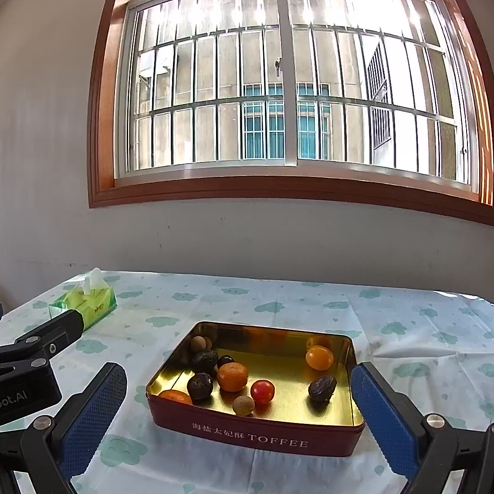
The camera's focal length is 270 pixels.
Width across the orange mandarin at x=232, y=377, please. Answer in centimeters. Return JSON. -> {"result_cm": 4.1}
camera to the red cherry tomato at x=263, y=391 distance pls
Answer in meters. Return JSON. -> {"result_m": 0.305}
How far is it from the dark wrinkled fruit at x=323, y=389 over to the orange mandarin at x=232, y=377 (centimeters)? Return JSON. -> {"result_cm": 11.4}
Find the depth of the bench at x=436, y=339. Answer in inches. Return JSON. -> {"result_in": 16.2}
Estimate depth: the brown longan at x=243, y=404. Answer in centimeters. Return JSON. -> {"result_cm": 28.8}
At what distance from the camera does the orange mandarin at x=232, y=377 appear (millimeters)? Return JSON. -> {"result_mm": 327}
